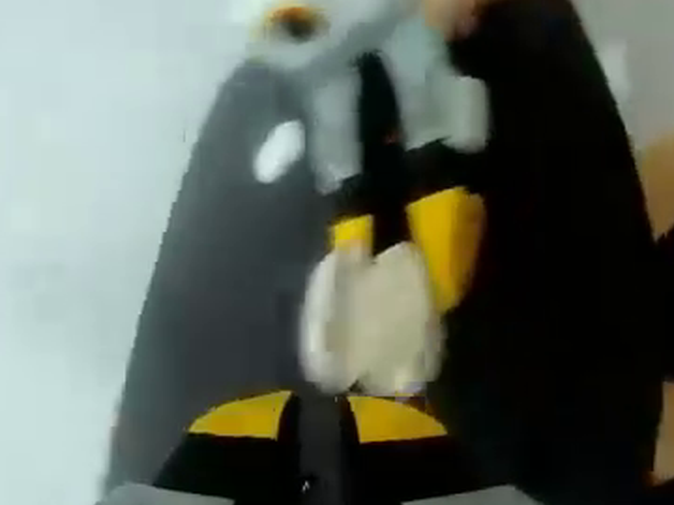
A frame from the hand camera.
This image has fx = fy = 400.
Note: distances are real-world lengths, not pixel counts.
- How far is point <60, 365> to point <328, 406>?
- about 0.564 metres
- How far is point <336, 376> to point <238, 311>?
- about 0.182 metres
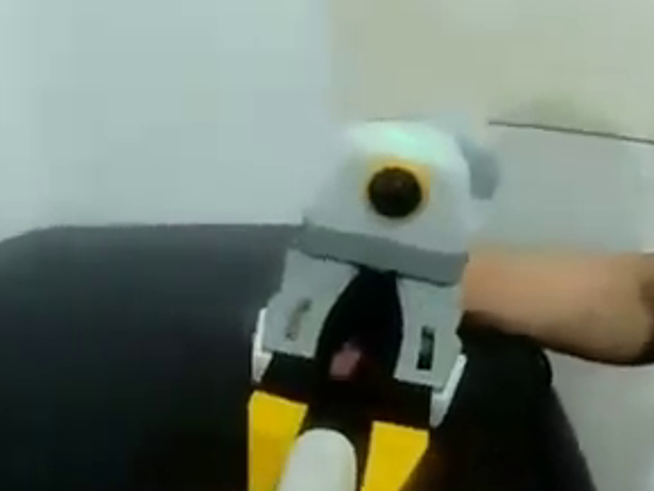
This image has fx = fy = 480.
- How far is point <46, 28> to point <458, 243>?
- about 0.768 metres
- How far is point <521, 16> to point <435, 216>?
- about 0.521 metres
